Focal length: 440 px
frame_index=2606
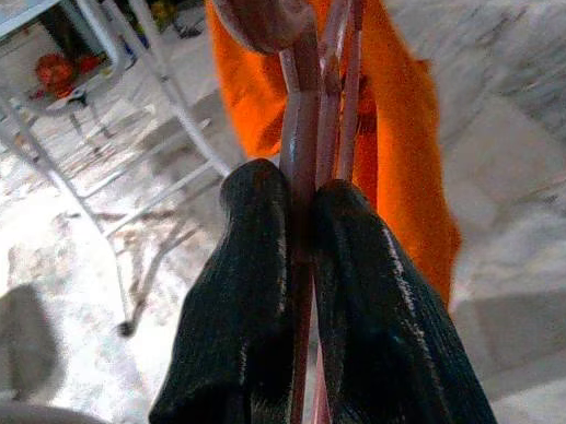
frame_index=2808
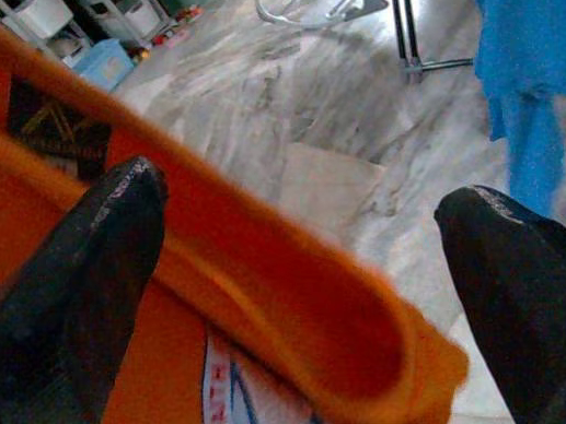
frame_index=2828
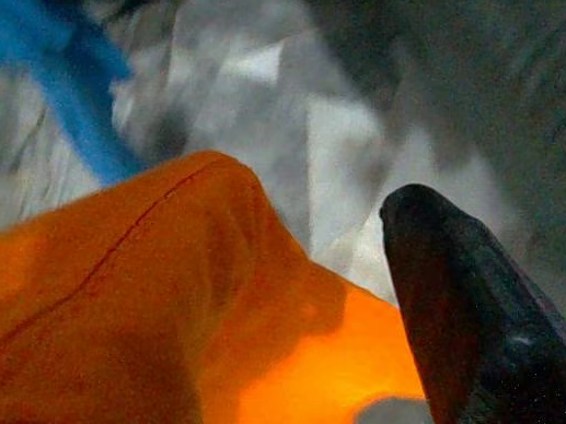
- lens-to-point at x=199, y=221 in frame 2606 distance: 1.2m
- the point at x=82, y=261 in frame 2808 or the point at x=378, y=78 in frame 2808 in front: the point at x=82, y=261 in frame 2808
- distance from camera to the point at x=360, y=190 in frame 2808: 1.0m
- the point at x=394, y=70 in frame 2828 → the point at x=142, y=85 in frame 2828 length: 0.5m
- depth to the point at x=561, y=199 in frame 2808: 0.8m
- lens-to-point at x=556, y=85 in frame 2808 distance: 0.6m
